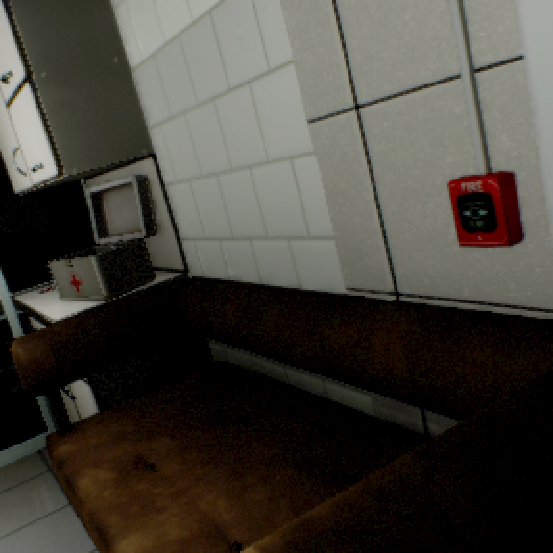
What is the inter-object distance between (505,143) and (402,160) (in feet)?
0.93

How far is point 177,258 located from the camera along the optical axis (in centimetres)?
282

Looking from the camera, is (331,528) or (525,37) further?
(525,37)

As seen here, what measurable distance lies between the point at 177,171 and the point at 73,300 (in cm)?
80

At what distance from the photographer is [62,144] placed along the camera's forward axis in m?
2.46

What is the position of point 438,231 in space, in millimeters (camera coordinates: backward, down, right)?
(-1459, -101, 366)

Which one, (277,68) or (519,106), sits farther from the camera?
(277,68)

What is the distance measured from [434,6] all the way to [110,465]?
1605 millimetres

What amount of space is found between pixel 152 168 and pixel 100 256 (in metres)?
0.46

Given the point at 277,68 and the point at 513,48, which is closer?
the point at 513,48

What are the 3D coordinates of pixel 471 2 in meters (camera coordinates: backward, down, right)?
(-1.21, -0.51, 0.36)

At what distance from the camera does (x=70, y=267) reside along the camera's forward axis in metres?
2.72

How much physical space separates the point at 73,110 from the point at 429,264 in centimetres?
167

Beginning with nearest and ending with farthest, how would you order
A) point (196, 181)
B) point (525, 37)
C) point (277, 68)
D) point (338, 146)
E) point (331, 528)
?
point (331, 528), point (525, 37), point (338, 146), point (277, 68), point (196, 181)

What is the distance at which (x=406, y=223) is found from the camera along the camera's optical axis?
5.05 feet

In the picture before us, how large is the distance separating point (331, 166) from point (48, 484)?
2.45 metres

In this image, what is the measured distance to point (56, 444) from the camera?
2241mm

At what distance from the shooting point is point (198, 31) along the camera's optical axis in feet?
6.75

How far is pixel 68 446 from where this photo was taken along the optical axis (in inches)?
86.4

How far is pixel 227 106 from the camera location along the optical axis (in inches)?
81.0

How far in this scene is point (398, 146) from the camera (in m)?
1.48

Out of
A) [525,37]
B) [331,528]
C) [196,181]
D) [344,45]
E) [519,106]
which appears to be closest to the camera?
[331,528]

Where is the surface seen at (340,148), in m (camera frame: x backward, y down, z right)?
(-1.65, -0.33, 0.16)
